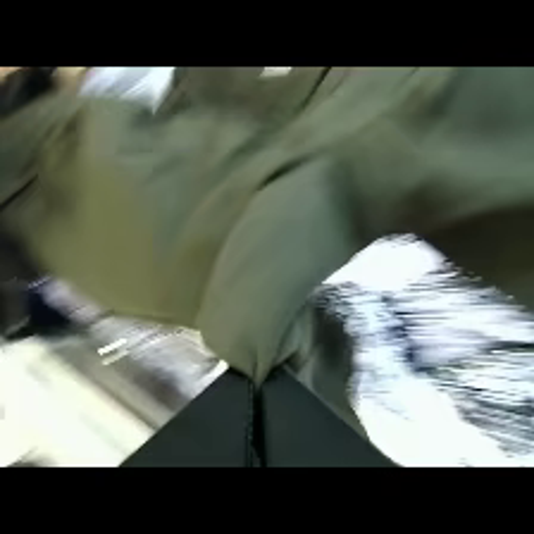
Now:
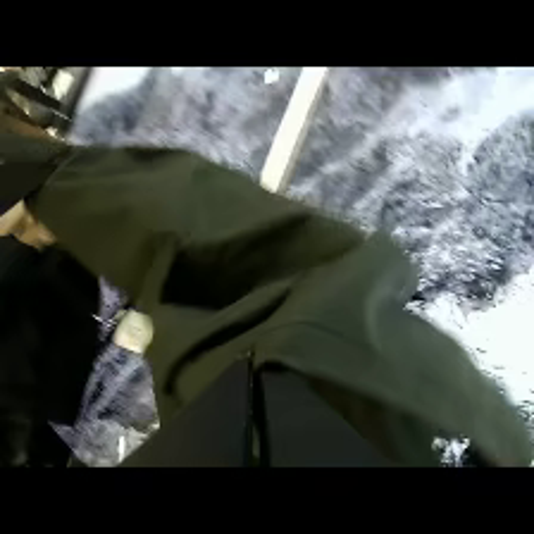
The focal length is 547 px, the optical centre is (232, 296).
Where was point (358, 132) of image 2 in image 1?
out of view
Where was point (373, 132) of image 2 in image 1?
out of view
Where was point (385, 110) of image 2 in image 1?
out of view
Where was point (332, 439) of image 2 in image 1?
on the gripper
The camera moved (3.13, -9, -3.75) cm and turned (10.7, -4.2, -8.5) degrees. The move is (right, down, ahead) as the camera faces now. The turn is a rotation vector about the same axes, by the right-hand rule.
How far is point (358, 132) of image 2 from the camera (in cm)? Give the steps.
In image 1: out of view, so can't triangulate
Estimated depth: about 53.9 cm
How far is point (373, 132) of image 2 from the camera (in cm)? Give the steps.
In image 1: out of view, so can't triangulate
Estimated depth: about 52.9 cm
